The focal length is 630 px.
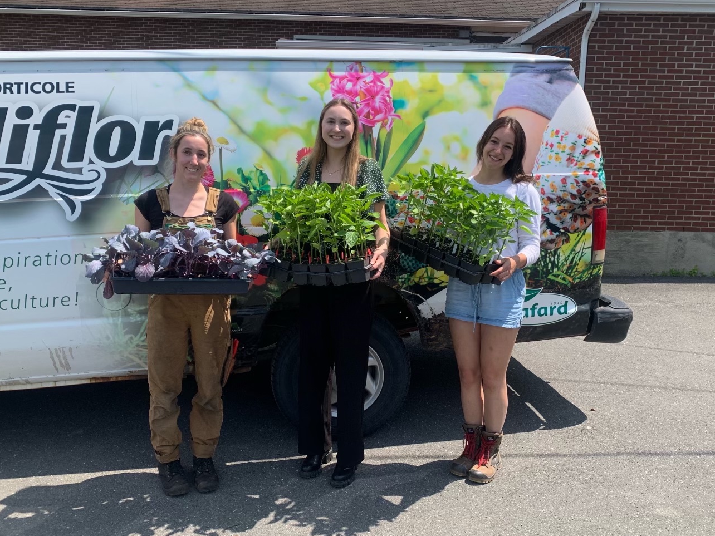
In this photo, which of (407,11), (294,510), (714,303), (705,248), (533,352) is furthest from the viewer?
(407,11)

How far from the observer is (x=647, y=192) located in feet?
27.9

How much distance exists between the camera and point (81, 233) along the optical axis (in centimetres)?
335

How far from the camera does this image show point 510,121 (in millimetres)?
3165

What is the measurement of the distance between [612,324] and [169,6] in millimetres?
12841

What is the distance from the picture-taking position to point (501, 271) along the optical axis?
10.0 feet

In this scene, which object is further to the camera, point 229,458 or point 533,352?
point 533,352

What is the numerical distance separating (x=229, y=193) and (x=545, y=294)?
197 cm

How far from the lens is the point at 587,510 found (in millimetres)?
3074

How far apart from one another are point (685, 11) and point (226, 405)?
7.48 m

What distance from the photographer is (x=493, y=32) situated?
1397cm

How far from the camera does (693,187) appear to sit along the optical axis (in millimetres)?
8457

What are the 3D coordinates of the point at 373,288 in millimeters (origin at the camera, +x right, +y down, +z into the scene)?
(91, 115, 3630)

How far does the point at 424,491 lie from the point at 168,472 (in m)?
1.31

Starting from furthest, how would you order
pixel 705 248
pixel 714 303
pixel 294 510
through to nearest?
pixel 705 248, pixel 714 303, pixel 294 510

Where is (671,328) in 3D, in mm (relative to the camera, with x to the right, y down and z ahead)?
(3065, 587, 6183)

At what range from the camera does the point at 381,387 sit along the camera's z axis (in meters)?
3.75

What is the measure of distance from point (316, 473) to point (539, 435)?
144cm

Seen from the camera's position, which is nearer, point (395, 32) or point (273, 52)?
point (273, 52)

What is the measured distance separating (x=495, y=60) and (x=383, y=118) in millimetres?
759

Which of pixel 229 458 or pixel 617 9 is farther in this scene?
pixel 617 9

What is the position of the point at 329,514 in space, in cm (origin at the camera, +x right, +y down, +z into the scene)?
(-13, 118, 304)

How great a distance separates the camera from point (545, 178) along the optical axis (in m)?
3.71
